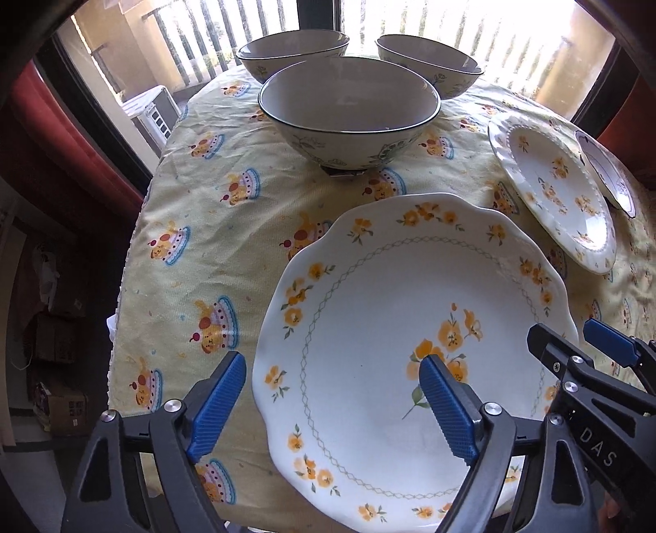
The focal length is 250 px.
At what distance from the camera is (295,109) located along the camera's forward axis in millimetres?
158

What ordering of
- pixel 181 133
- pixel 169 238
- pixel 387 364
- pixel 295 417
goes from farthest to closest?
pixel 181 133 → pixel 169 238 → pixel 387 364 → pixel 295 417

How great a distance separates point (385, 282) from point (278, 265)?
7.2cm

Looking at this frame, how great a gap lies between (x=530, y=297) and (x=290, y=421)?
177 millimetres

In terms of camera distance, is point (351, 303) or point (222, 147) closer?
point (351, 303)

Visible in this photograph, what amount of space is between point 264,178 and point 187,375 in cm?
16.3

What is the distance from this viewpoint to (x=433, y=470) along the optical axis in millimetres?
123

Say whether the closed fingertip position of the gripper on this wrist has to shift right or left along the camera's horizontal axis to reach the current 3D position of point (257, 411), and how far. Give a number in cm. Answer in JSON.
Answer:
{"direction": "left", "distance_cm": 4.6}

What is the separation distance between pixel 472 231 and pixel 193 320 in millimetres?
200

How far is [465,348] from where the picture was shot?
5.80 inches

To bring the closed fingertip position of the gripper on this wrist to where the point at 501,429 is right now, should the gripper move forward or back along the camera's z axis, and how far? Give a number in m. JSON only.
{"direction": "back", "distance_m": 0.076}

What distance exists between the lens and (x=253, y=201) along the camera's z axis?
185 mm

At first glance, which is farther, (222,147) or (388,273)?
(222,147)

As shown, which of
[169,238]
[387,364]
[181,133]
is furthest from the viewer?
[181,133]

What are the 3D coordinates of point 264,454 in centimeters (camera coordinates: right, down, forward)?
(-4.2, 10.6, 13.1)

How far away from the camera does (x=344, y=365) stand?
5.55 inches

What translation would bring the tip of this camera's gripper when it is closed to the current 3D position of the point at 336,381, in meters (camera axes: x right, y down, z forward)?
(0.004, 0.019, 0.007)

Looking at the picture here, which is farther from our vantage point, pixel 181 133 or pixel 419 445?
pixel 181 133

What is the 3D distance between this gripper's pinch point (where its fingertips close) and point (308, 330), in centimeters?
1.8

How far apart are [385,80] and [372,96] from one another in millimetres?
20

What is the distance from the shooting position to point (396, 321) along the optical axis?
154 mm

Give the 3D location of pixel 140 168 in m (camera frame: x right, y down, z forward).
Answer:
(-0.792, -0.491, 0.741)

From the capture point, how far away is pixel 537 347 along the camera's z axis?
10.8cm

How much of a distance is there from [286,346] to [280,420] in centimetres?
3.9

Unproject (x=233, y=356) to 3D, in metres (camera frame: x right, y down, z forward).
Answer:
(-0.042, 0.031, 0.102)

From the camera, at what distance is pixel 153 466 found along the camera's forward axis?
0.401 feet

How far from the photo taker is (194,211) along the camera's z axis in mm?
184
